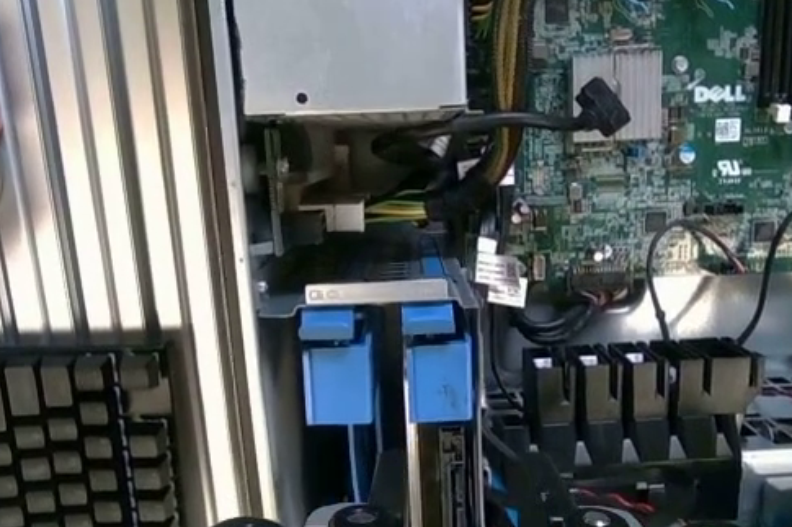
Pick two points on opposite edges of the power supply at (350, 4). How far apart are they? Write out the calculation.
Physical size ≈ 6.2 cm
Edge pixels: (232, 4), (464, 4)
Size in the image = 464 - 232 = 232 px
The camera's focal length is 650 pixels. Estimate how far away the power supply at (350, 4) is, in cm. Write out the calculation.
Distance from the camera = focal length * physical size / size in the image = 650 * 6.2 / 232 = 17.4 cm
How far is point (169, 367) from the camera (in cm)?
35.5
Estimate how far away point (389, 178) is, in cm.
32.3
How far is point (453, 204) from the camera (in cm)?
26.4
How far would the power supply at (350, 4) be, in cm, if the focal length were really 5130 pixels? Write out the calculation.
Distance from the camera = focal length * physical size / size in the image = 5130 * 6.2 / 232 = 137.1 cm
